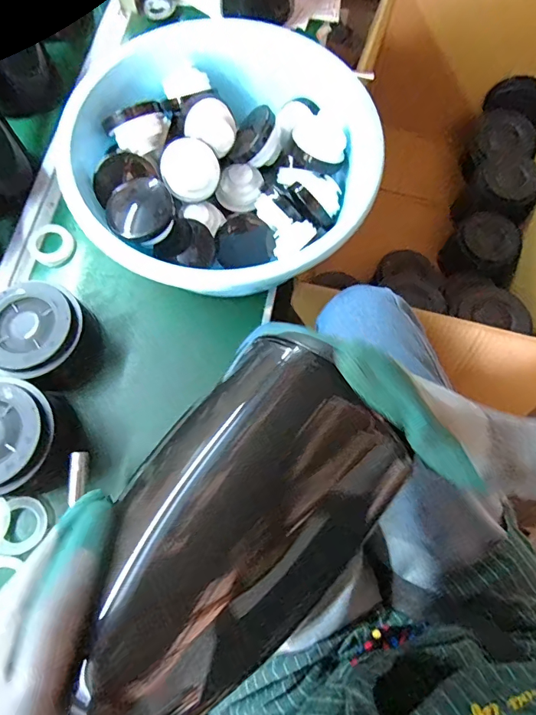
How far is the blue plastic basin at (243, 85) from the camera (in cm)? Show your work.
Edges: (54, 157), (383, 157)
Actual span ≈ 42.9 cm
Apparent span = 383 - 54 = 329 px
Focal length ≈ 430 px
Depth = focal length · actual span / apparent span = 430 · 42.9 / 329 = 56.1 cm
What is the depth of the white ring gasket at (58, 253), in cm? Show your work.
Edges: (26, 246), (76, 246)
Actual span ≈ 6.9 cm
Apparent span = 76 - 26 = 50 px
Depth = focal length · actual span / apparent span = 430 · 6.9 / 50 = 59.3 cm
